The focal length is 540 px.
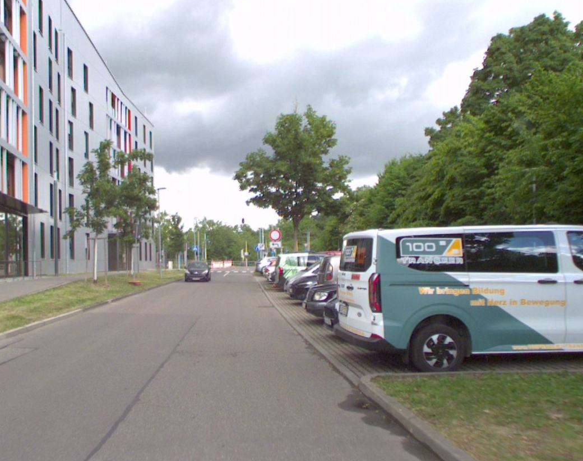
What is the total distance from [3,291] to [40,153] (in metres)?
17.8

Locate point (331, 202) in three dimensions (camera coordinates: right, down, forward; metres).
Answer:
(1.74, -1.34, 27.84)

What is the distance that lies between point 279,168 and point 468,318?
66.1ft

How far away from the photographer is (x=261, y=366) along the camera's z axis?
7.92 metres

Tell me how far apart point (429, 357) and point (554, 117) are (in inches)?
600

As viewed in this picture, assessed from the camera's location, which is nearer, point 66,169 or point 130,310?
point 130,310

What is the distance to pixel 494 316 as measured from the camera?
768 centimetres

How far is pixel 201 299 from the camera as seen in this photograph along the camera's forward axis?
21090mm

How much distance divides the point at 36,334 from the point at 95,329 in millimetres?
1341

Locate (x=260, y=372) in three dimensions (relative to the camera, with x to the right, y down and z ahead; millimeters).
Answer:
(-469, 1955, 7520)

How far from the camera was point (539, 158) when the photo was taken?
1848 cm

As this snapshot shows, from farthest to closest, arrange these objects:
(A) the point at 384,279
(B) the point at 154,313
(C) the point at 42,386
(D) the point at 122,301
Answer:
(D) the point at 122,301 → (B) the point at 154,313 → (A) the point at 384,279 → (C) the point at 42,386

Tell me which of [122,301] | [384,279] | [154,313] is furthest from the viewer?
[122,301]

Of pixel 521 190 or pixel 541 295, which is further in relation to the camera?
pixel 521 190

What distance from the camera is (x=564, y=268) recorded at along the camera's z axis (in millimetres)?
7932

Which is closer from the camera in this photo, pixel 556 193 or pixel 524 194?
pixel 556 193

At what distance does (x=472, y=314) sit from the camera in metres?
7.61

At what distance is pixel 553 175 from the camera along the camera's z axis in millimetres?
18578

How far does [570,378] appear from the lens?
7173 mm

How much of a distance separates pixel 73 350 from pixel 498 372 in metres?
6.33

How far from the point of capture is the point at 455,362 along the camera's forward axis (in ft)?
24.7

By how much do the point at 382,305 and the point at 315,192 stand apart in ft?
75.9

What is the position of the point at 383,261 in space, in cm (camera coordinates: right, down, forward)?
(115, 43, 754)
